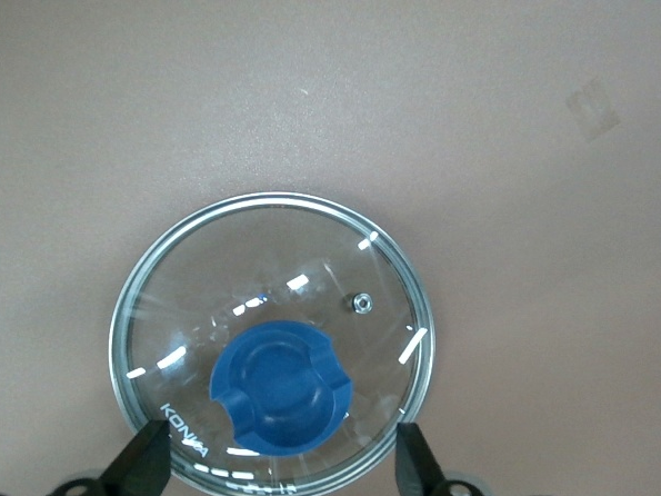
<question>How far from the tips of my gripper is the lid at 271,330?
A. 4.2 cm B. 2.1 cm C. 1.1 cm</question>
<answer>A.</answer>
